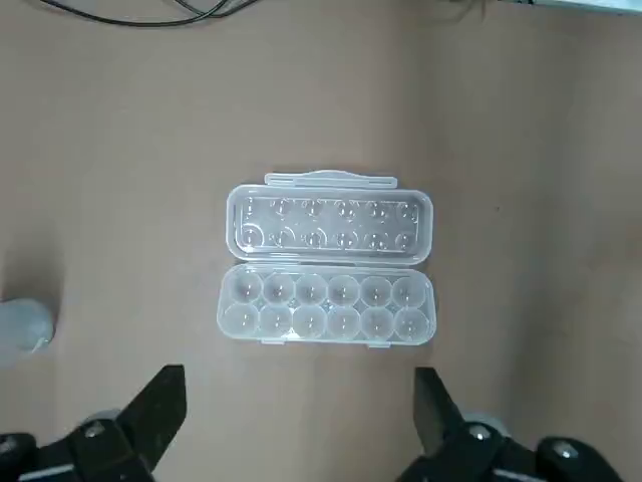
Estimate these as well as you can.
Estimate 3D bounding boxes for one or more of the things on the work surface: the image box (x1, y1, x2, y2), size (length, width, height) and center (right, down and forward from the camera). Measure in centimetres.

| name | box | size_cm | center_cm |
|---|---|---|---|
| clear plastic egg container | [218, 263, 436, 347] | [30.6, 10.5, 5.7] | [0.9, 9.1, 56.6] |
| clear plastic egg container | [227, 171, 432, 265] | [30.1, 13.0, 2.3] | [1.1, -3.2, 57.7] |

